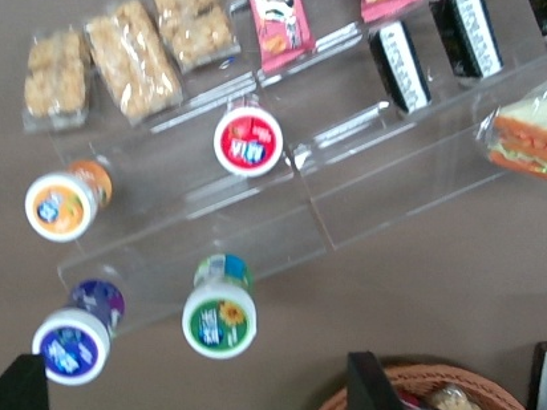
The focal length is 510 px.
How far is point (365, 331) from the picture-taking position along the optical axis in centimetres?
64.3

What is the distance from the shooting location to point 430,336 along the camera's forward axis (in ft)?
2.126

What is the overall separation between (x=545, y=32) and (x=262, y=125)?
272 mm

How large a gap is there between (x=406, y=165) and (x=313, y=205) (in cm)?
11.4

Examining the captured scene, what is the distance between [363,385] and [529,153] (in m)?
0.343

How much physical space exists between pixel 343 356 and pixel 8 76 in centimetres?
51.6

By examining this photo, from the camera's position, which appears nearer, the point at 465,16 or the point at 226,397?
the point at 465,16

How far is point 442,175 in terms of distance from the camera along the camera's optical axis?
597 millimetres

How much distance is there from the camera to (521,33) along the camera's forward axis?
555 mm

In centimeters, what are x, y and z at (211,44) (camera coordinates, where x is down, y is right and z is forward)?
(-15.9, -6.1, 49.5)

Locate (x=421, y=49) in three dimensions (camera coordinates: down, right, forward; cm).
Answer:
(-16.5, 15.6, 54.6)

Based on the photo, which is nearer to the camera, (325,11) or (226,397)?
(325,11)

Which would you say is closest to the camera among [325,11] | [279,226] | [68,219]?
[68,219]

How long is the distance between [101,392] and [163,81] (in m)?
0.407

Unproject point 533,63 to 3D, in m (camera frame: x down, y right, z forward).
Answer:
(-0.117, 0.212, 0.428)

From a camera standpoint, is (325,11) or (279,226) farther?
(279,226)

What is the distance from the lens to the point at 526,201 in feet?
1.999

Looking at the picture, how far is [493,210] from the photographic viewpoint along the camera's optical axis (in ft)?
2.004

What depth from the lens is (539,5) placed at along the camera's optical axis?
1.476 ft

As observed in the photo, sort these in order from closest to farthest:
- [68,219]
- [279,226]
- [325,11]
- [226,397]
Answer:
1. [68,219]
2. [325,11]
3. [279,226]
4. [226,397]

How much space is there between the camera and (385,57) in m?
0.426

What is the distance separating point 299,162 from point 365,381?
46.9 centimetres

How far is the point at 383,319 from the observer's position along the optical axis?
2.098ft
